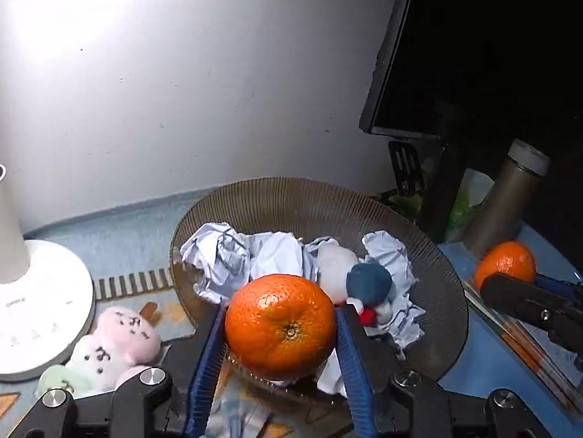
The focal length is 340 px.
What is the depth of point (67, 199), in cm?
31.3
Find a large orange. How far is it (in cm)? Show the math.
Pixel: (280, 324)
Edges: (225, 327), (335, 327)
Size in the image = 335 - 225 = 110 px
Physical size ≈ 3.7 cm
Distance = focal length * physical size / size in the image = 340 * 3.7 / 110 = 11.4 cm
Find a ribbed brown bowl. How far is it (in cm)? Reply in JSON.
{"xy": [310, 210], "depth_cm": 40.0}
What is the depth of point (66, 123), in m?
0.27
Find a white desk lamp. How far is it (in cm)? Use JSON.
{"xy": [21, 306], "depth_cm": 22.5}
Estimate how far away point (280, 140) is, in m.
0.41
